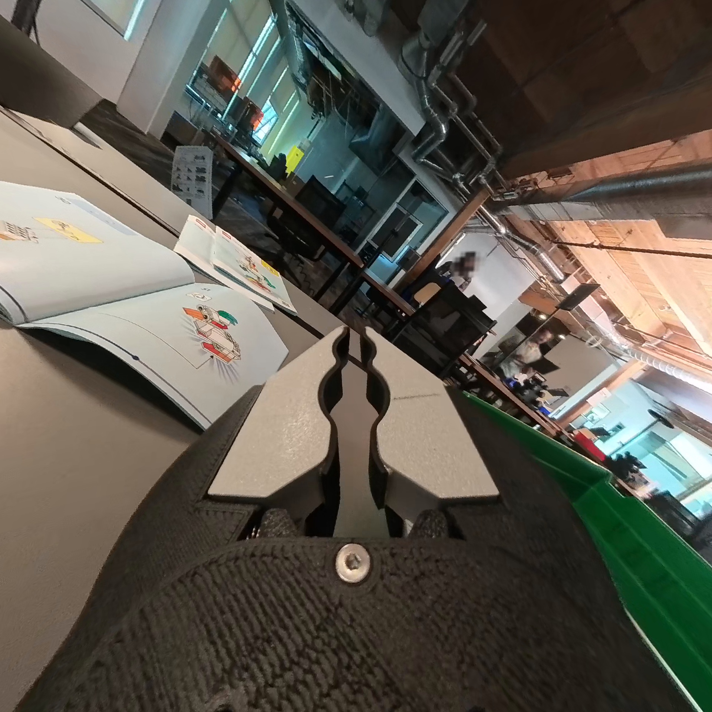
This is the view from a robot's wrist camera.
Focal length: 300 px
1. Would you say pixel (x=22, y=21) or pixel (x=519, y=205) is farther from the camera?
Pixel (x=519, y=205).
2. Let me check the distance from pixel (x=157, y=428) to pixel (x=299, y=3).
About 18.6 feet.
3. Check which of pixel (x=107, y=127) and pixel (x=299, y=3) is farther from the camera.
The farther one is pixel (x=299, y=3).
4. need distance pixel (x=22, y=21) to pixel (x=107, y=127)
~12.1 feet
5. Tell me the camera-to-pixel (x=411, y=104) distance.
It's about 13.6 feet away.
